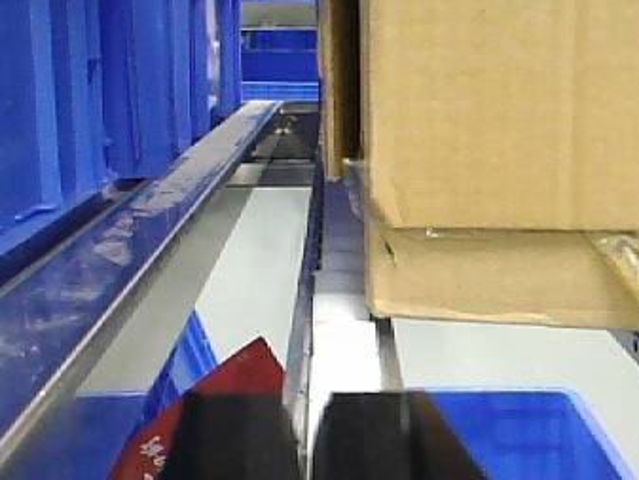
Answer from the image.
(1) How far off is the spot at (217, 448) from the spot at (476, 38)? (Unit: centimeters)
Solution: 21.1 centimeters
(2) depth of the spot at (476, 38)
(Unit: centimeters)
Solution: 28.4 centimeters
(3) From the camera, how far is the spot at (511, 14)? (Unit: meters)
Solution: 0.281 meters
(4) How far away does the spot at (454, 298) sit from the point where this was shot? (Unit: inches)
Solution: 12.4 inches
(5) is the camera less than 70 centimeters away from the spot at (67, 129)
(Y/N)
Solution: Y
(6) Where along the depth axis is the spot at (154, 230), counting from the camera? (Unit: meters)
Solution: 0.429 meters
